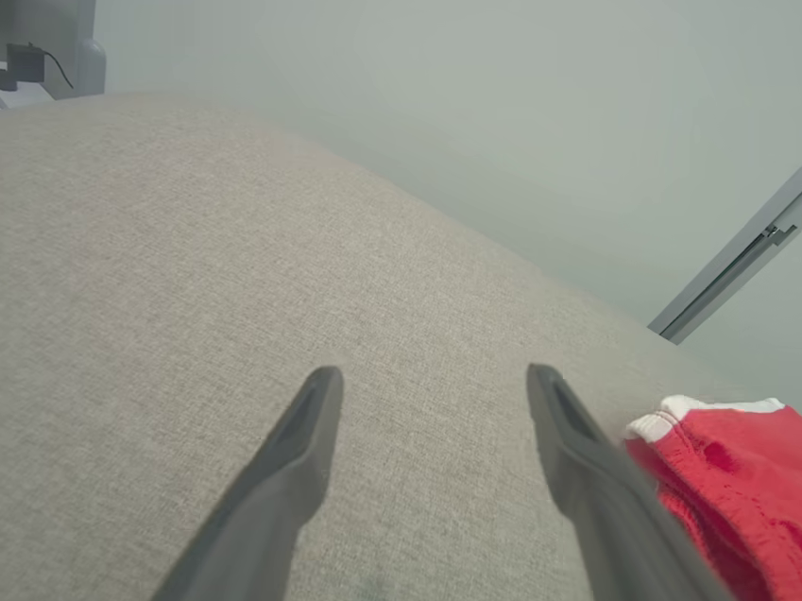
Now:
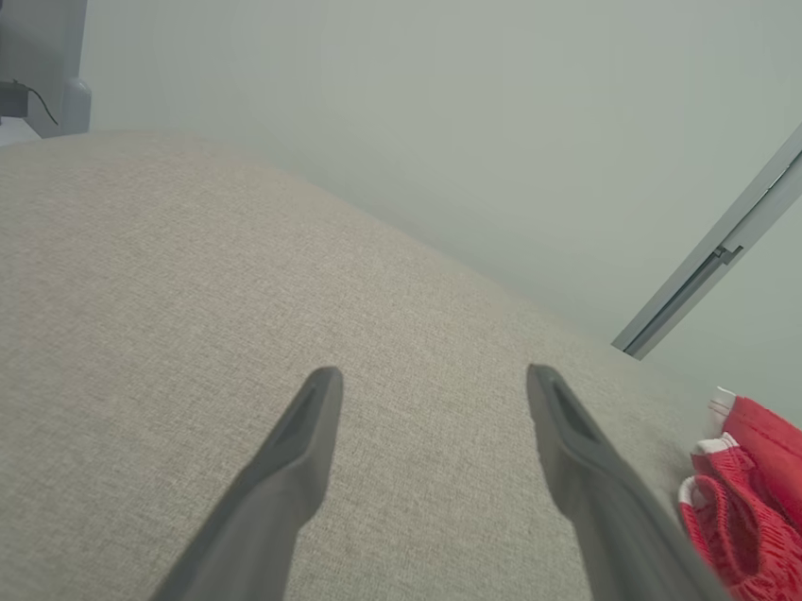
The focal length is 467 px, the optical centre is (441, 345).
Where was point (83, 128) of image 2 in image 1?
[98, 90]
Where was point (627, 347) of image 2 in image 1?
[665, 329]
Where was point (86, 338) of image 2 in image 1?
[83, 329]
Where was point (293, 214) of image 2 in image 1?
[316, 185]
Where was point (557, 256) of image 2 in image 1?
[593, 233]
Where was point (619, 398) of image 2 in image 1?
[668, 394]
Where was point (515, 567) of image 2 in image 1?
[567, 599]
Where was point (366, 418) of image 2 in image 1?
[398, 422]
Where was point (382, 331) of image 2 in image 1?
[414, 319]
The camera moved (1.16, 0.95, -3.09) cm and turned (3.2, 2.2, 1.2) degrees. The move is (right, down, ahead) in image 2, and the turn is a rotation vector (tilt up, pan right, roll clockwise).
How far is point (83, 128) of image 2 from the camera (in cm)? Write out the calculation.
In image 1: (98, 90)
Lens distortion: too large to triangulate
Depth by eye ≈ 73.0 cm
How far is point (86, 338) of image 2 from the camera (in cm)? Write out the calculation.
In image 1: (83, 329)
Lens distortion: small
Corrected for the turn = (83, 329) rotated by (-3.2, -2.2, -1.2) degrees = (54, 363)
Disparity in x = 54 − 86 = -32 px
Pixels from centre = 54 − 441 = -387 px
Depth = (focal length × move right − pixels from centre × move ahead) / disparity = (467 × 1.16 − (-387) × (-3.09)) / (-32) = (541.72 − 1195.83) / (-32) = -654.11 / (-32) = 20.4 cm
